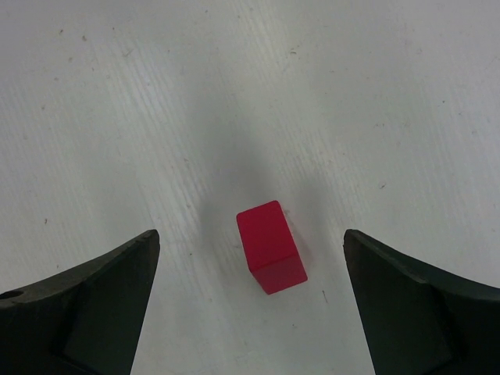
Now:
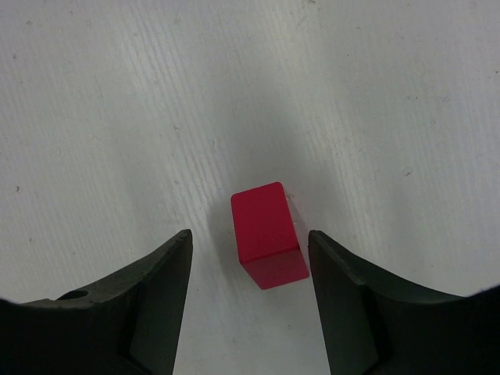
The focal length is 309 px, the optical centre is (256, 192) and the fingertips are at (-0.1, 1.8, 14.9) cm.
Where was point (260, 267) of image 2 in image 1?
[266, 274]
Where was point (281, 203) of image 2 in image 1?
[280, 218]
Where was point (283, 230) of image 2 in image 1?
[284, 240]
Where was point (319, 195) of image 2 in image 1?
[311, 209]
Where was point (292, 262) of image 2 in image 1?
[293, 266]
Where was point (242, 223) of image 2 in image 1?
[249, 237]
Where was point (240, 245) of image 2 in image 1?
[248, 255]
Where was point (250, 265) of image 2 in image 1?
[258, 272]
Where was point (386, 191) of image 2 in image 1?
[366, 202]
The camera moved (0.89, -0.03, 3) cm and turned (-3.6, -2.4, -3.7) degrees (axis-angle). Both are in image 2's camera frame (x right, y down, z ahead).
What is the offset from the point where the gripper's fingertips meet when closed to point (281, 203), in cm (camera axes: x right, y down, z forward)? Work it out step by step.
In image 1: (280, 218)
Lens distortion: small
Corrected for the turn = (280, 218) rotated by (3.6, 2.4, 3.7) degrees = (292, 201)
Disparity in x = 292 - 281 = 11 px
Pixels from centre = 292 - 256 = 36 px
Depth = (focal length * move right - pixels from centre * move ahead) / disparity = (309 * 0.89 - 36 * 3) / 11 = (275.01 - 108) / 11 = 167.01 / 11 = 15.2 cm
Right of the camera = (x - centre x) * depth / focal length = (281 - 256) * 15.2 / 309 = 1.2 cm
Down from the camera = (y - centre y) * depth / focal length = (203 - 192) * 15.2 / 309 = 0.5 cm
Offset = (right, down, depth) - fingertips = (1.2, 0.5, 15.2) - (-0.1, 1.8, 14.9) = (1.3, -1.3, 0.3) cm
Between the fingers? maybe
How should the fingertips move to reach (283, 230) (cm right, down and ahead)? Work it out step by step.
In image 1: (284, 240)
Lens distortion: small
Corrected for the turn = (284, 240) rotated by (3.6, 2.4, 3.7) degrees = (294, 223)
Disparity in x = 294 - 283 = 11 px
Pixels from centre = 294 - 256 = 38 px
Depth = (focal length * move right - pixels from centre * move ahead) / disparity = (309 * 0.89 - 38 * 3) / 11 = (275.01 - 114) / 11 = 161.01 / 11 = 14.6 cm
Right of the camera = (x - centre x) * depth / focal length = (283 - 256) * 14.6 / 309 = 1.3 cm
Down from the camera = (y - centre y) * depth / focal length = (230 - 192) * 14.6 / 309 = 1.8 cm
Offset = (right, down, depth) - fingertips = (1.3, 1.8, 14.6) - (-0.1, 1.8, 14.9) = (1.4, 0.0, -0.3) cm
Between the fingers? yes
